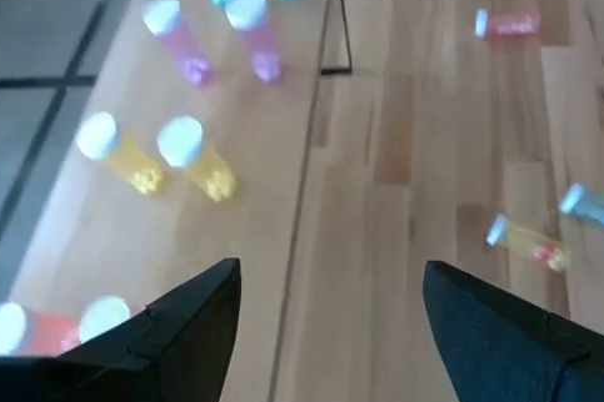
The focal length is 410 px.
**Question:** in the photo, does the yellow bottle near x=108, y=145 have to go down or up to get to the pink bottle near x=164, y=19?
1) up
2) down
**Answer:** 1

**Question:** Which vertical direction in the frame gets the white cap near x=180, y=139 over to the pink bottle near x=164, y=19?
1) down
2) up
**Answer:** 2

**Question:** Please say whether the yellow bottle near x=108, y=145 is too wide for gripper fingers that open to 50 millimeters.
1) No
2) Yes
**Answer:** 1

